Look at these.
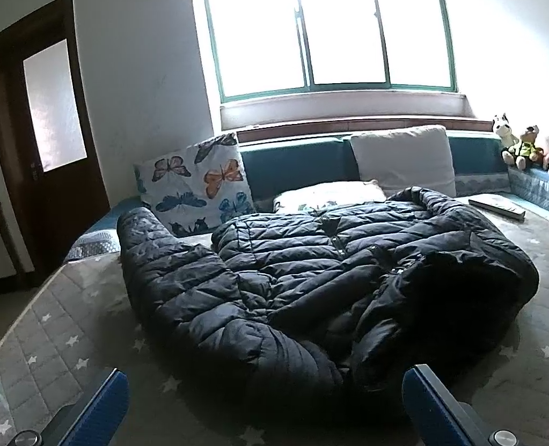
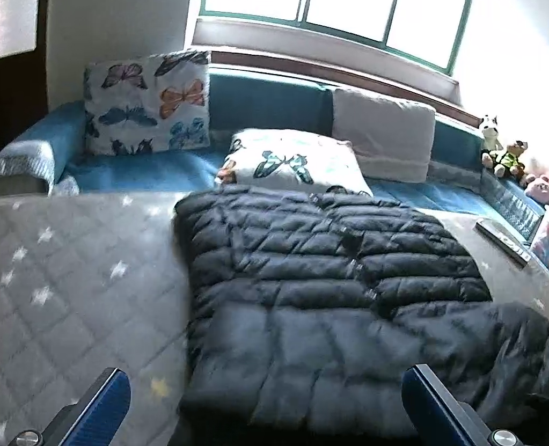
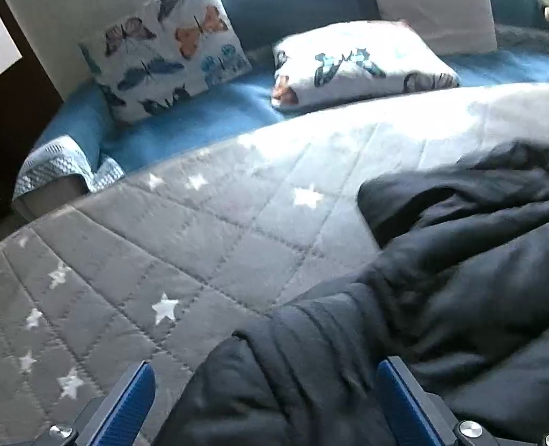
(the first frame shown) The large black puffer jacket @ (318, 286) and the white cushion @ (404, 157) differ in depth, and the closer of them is the large black puffer jacket.
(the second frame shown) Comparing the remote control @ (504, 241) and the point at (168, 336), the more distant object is the remote control @ (504, 241).
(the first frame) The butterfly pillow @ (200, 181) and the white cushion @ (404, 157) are 1.16 meters apart.
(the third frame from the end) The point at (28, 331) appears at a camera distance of 0.45 meters.
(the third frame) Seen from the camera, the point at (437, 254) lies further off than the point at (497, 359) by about 0.03 meters.
